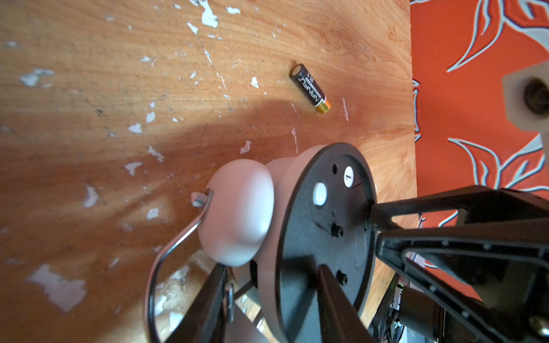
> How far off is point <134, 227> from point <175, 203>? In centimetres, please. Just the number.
1.9
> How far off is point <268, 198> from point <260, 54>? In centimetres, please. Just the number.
10.5
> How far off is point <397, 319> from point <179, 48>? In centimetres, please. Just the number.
49.6
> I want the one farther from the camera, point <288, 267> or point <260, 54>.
point <260, 54>
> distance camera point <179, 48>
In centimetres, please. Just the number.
10.2
